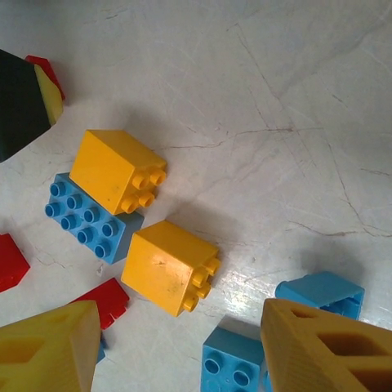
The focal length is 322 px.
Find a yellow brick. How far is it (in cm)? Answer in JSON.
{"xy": [170, 265], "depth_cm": 16.1}
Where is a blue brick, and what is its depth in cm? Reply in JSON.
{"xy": [90, 217], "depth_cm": 20.0}
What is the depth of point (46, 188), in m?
0.25
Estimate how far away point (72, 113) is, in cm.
22.0
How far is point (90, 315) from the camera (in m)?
0.08
